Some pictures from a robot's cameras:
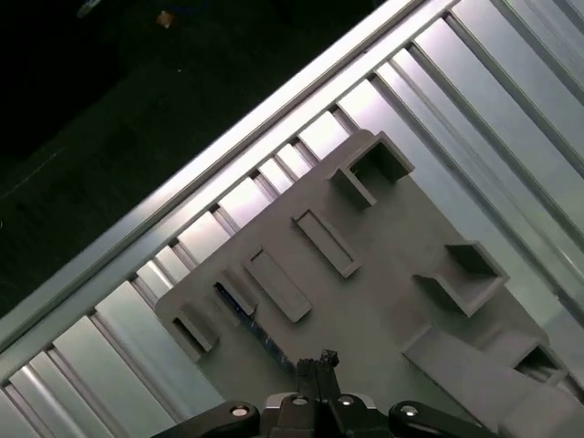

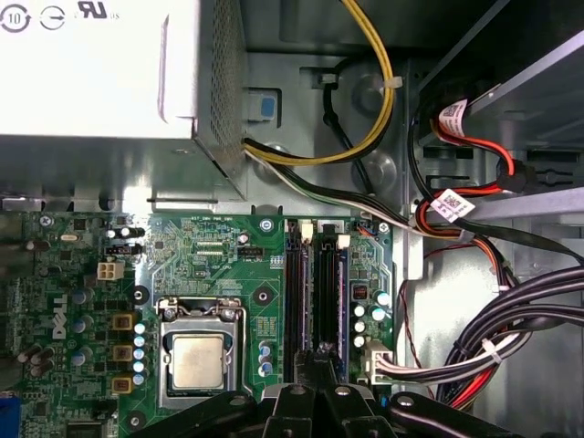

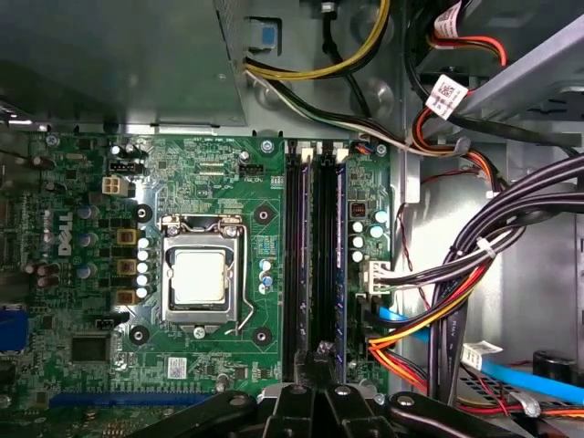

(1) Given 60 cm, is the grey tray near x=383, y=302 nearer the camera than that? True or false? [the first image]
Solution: true
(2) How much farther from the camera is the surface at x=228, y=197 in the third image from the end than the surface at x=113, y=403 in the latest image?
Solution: 5.8 cm
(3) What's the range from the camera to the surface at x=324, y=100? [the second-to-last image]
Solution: roughly 23.7 cm
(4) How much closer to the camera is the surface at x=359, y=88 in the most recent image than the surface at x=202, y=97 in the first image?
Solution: 84.0 cm
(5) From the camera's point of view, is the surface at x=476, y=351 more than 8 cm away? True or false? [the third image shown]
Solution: true
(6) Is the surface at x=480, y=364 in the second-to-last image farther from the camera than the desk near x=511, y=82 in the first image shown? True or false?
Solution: false
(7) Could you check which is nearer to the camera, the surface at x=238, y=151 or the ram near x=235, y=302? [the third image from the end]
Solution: the ram near x=235, y=302
